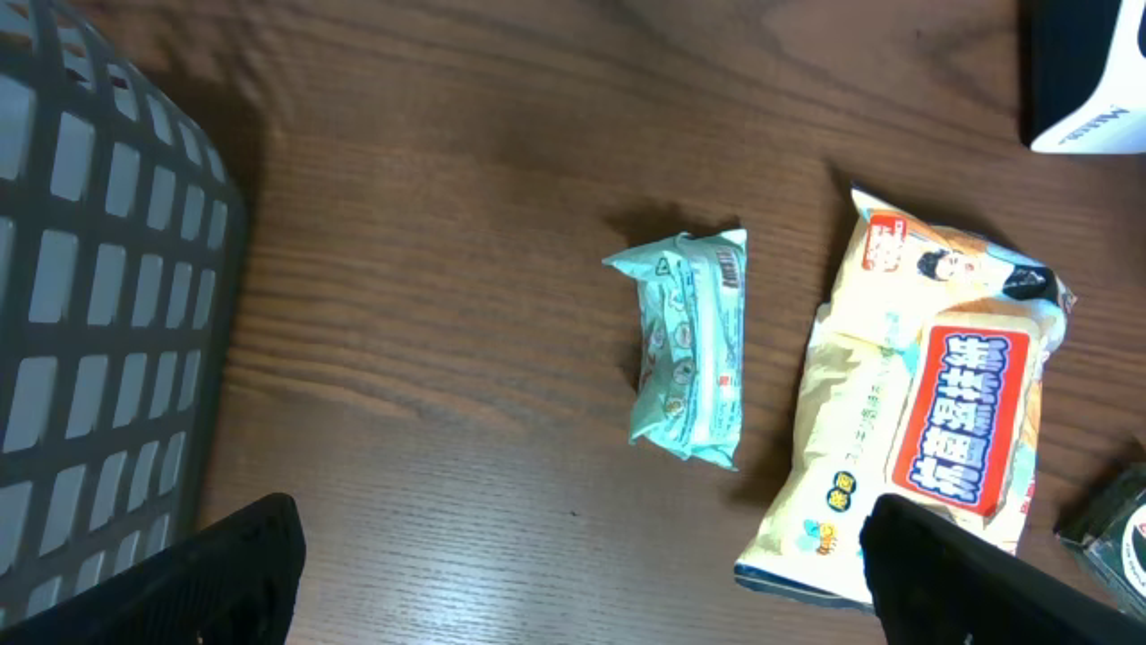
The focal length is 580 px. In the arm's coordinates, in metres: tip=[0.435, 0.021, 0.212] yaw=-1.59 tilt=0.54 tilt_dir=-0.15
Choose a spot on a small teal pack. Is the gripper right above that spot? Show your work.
Small teal pack: pixel (686, 269)
Spot straight below the gripper: (543, 419)
Error right in the picture ≈ 0.067 m
Error up in the picture ≈ 0.075 m
Picture right, in the arm's axes = (cos(yaw), sin(yaw)) = (cos(-1.59), sin(-1.59)) = (-0.019, -1.000)
Picture up, in the arm's axes = (-sin(yaw), cos(yaw)) = (1.000, -0.019)
Move = error right × picture right + error up × picture up = 0.067 × (-0.019, -1.000) + 0.075 × (1.000, -0.019) = (0.074, -0.068) m
New position = tip + move = (0.435, 0.021) + (0.074, -0.068) = (0.509, -0.047) m
Distance to move = √(0.074² + (-0.068)²) = 0.100 m
Lined up (within 0.02 m)? 0.100 ≥ 0.02, so no
